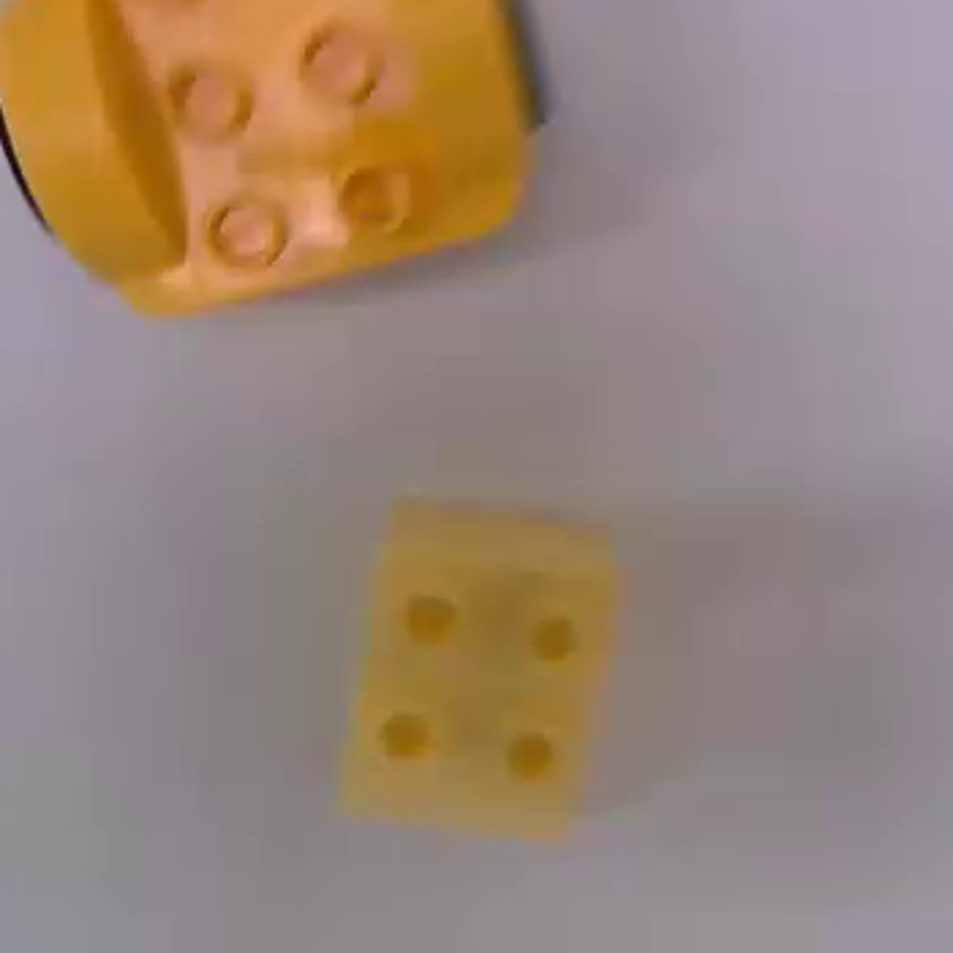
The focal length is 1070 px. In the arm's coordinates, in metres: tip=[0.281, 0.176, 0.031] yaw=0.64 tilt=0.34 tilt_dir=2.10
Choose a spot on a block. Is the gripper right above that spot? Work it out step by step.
Block: pixel (475, 671)
Going straight down, the gripper lands at: (476, 580)
Gap right in the image ≈ -0.001 m
Gap up in the image ≈ -0.013 m
Image right, in the arm's axes = (cos(yaw), sin(yaw)) = (cos(0.64), sin(0.64)) = (0.802, 0.597)
Image up, in the arm's axes = (-sin(yaw), cos(yaw)) = (-0.597, 0.802)
Move = gap right · image right + gap up · image up = -0.001 · (0.802, 0.597) + (-0.013) · (-0.597, 0.802) = (0.007, -0.011) m
Goal = tip + move = (0.281, 0.176) + (0.007, -0.011) = (0.288, 0.165) m
Distance to move = √(0.007² + (-0.011)²) = 0.013 m
Lined up (within 0.02 m)? 0.013 < 0.02, so yes
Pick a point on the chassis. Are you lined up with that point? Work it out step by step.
Chassis: pixel (232, 50)
Going straight down, the gripper lands at: (476, 580)
Gap right in the image ≈ -0.028 m
Gap up in the image ≈ 0.067 m
Image right, in the arm's axes = (cos(yaw), sin(yaw)) = (cos(0.64), sin(0.64)) = (0.802, 0.597)
Image up, in the arm's axes = (-sin(yaw), cos(yaw)) = (-0.597, 0.802)
Move = gap right · image right + gap up · image up = -0.028 · (0.802, 0.597) + 0.067 · (-0.597, 0.802) = (-0.062, 0.037) m
Goal = tip + move = (0.281, 0.176) + (-0.062, 0.037) = (0.219, 0.213) m
Distance to move = √((-0.062)² + 0.037²) = 0.072 m
Lined up (within 0.02 m)? 0.072 ≥ 0.02, so no
